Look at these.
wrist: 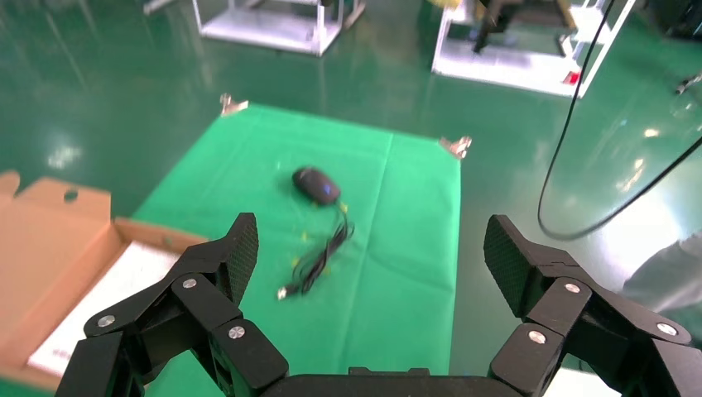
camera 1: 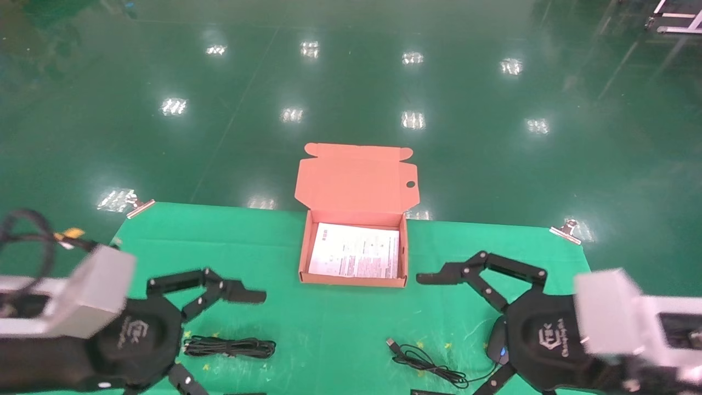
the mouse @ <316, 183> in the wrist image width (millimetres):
51
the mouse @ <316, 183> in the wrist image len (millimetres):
94
